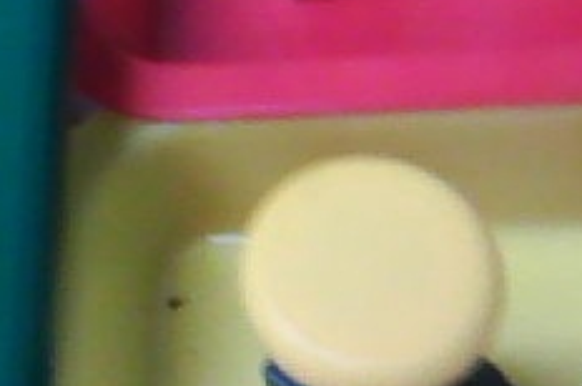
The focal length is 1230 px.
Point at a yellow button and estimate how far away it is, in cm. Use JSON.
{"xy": [372, 271], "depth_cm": 17.8}
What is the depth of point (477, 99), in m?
0.244
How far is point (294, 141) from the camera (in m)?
0.255
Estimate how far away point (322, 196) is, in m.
0.186
